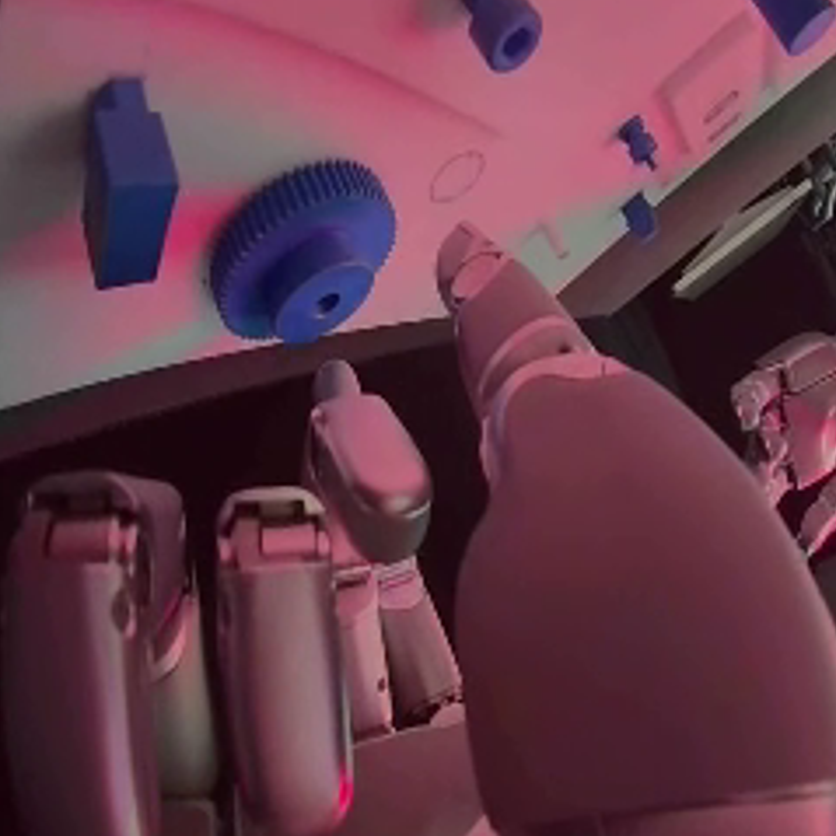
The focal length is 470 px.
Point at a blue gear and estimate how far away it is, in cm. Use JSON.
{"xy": [302, 246], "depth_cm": 12.1}
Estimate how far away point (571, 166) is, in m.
0.20
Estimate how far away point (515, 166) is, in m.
0.18
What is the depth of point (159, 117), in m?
0.07
